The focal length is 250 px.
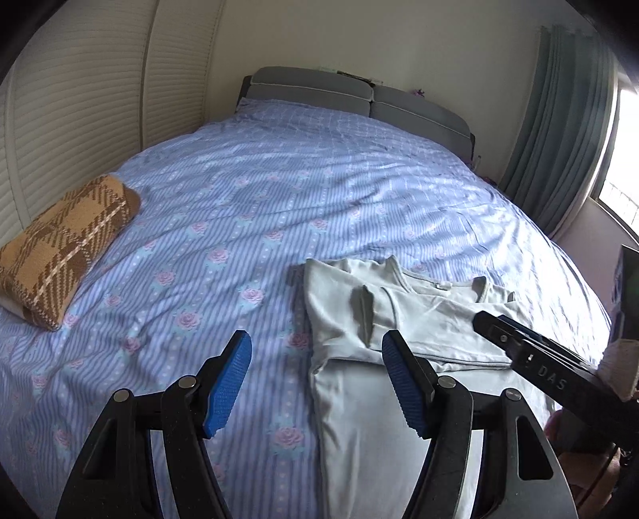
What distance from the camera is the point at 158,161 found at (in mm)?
471

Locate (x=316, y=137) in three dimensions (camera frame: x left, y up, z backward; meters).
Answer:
(0.000, 0.534, -0.873)

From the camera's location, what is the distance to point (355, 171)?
0.556 metres

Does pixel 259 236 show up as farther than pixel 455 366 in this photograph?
Yes

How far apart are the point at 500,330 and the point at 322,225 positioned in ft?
0.818

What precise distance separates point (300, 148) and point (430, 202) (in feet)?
1.276

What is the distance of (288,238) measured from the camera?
0.298 m

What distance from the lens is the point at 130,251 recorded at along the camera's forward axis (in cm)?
24.4

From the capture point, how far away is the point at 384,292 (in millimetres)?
256

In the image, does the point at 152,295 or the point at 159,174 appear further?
the point at 159,174

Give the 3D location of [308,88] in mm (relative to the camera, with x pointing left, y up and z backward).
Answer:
(53, 1287, -1376)

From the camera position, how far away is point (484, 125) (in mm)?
1596

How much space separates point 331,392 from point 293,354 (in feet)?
0.149

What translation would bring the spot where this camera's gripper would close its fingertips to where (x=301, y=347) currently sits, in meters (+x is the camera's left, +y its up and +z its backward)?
(0.013, -0.031, -0.076)

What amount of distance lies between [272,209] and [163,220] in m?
0.165

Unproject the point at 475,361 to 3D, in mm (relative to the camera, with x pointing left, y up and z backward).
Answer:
(-176, -99, -218)

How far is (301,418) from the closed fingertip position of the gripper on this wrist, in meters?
0.083

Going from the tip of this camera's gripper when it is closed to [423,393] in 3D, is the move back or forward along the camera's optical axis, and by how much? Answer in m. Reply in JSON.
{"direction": "back", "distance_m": 0.063}

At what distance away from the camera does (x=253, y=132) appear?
2.648 feet

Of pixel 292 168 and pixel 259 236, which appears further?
pixel 292 168

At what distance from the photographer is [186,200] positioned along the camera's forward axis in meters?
0.343

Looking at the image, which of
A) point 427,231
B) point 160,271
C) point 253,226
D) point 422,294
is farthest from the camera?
point 427,231

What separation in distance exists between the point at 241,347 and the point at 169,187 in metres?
0.399

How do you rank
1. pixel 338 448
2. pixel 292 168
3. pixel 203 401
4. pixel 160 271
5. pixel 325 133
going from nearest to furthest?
pixel 203 401
pixel 338 448
pixel 160 271
pixel 292 168
pixel 325 133

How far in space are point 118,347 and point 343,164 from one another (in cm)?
58.9

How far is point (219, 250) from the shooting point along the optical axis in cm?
26.5

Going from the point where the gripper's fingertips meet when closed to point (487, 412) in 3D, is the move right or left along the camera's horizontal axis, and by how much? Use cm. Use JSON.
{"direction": "right", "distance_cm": 5.7}
